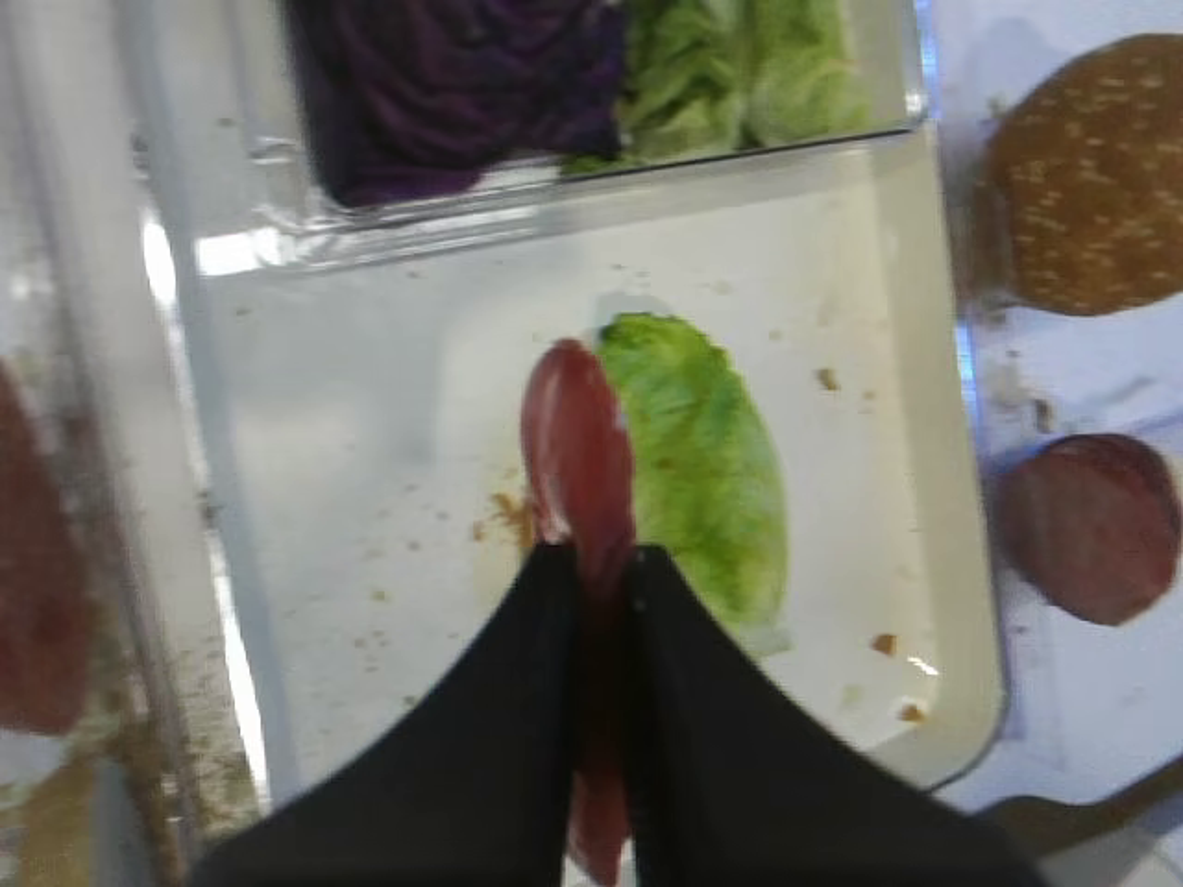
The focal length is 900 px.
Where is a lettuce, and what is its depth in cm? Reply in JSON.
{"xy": [708, 490], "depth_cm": 27.4}
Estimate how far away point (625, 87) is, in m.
0.285
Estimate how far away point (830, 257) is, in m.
0.329
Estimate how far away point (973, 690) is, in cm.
34.4
